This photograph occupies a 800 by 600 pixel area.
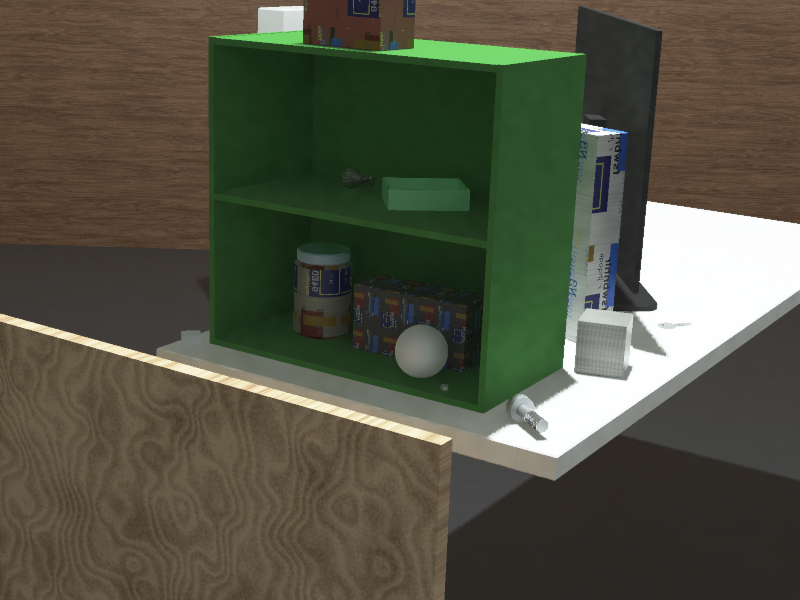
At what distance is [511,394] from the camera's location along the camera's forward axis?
61.81 inches

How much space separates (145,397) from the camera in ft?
4.413

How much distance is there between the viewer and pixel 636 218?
68.89 inches

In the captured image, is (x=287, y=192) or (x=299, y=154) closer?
(x=287, y=192)

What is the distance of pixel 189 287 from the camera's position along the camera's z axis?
4512 mm

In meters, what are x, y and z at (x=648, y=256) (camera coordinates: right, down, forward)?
(0.447, -0.078, 2.303)

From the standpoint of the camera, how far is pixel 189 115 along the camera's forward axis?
4901 mm

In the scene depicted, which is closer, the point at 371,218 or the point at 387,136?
the point at 371,218

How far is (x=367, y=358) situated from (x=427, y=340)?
128mm

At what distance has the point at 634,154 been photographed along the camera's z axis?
177.1 cm

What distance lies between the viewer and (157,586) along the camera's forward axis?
1398 mm

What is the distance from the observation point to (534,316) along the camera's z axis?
1.586 meters

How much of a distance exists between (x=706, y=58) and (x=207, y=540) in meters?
3.994

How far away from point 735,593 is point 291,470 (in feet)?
5.060

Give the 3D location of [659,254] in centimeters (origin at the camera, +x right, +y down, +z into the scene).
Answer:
(47.0, -8.2, 232.1)

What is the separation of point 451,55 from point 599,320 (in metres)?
0.402

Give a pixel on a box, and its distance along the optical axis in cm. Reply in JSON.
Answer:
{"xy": [413, 307], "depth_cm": 164.2}

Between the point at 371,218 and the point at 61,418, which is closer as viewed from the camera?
the point at 61,418

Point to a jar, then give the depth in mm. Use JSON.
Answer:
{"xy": [322, 291], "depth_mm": 1712}
